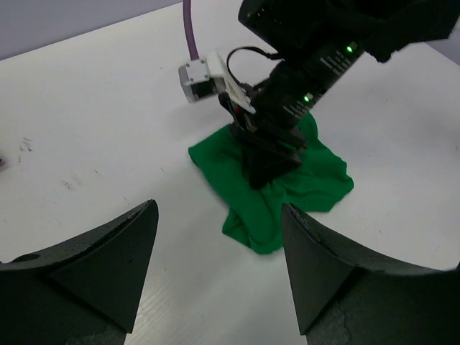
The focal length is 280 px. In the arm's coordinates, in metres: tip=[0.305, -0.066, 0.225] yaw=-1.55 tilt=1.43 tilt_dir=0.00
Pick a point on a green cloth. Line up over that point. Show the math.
Green cloth: at (318, 185)
Going straight down, the gripper lands at: (197, 282)
Offset right in the image ~ 0.166 m
Offset up in the image ~ 0.138 m
Image right, in the arm's axes = (cos(yaw), sin(yaw)) = (cos(-1.55), sin(-1.55)) = (0.021, -1.000)
Image up, in the arm's axes = (-sin(yaw), cos(yaw)) = (1.000, 0.021)
Move = offset right * image right + offset up * image up = 0.166 * (0.021, -1.000) + 0.138 * (1.000, 0.021) = (0.141, -0.163) m
Goal = tip + move = (0.305, -0.066) + (0.141, -0.163) = (0.446, -0.229) m
Distance to move = sqrt(0.141**2 + (-0.163)**2) = 0.216 m
Already lined up (within 0.02 m)? 0.216 >= 0.02, so no
